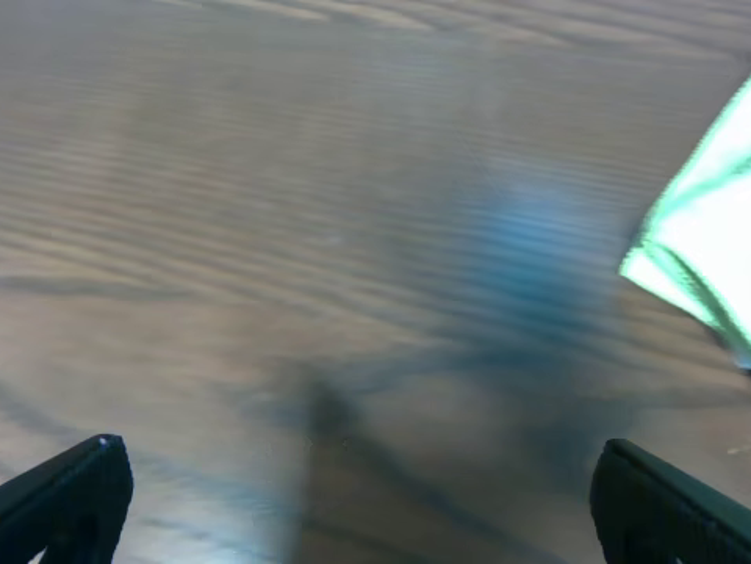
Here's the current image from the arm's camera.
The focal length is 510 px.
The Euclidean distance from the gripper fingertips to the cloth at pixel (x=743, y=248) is 19.2 cm.
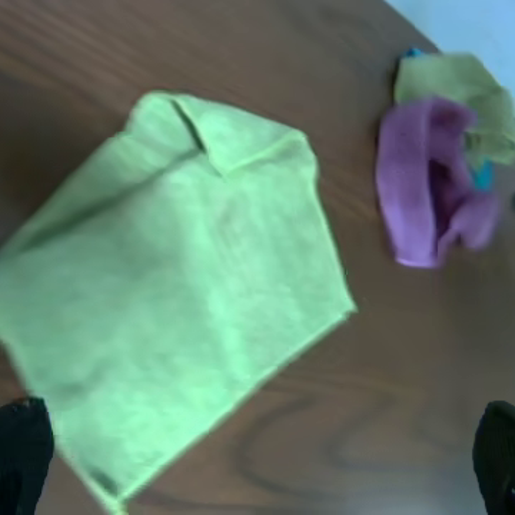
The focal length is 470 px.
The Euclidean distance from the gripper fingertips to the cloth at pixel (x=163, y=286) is 22.9 cm.
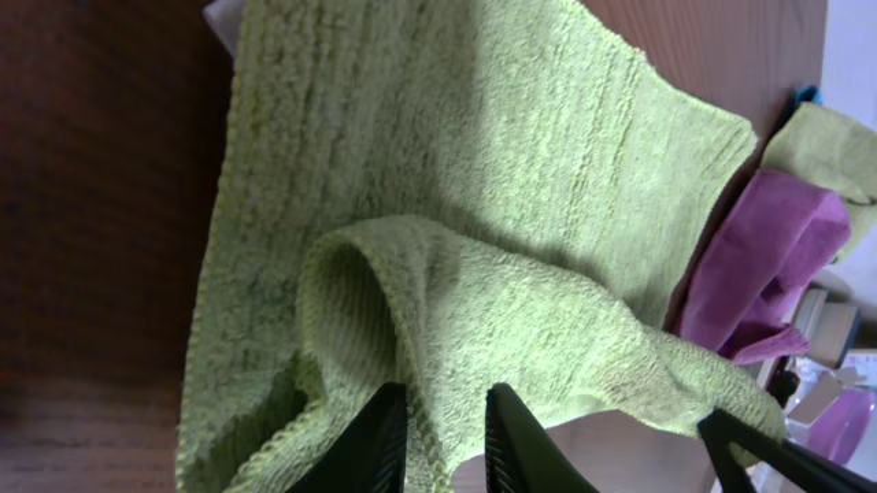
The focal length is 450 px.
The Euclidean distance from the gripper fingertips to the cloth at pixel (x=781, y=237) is 35.0 cm.
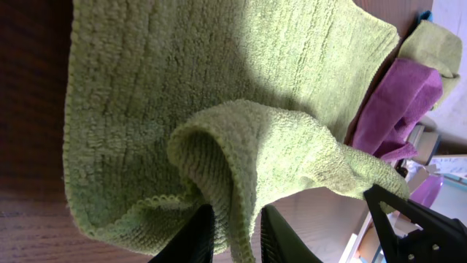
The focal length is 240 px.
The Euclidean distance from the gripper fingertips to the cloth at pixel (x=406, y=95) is 34.1 cm.
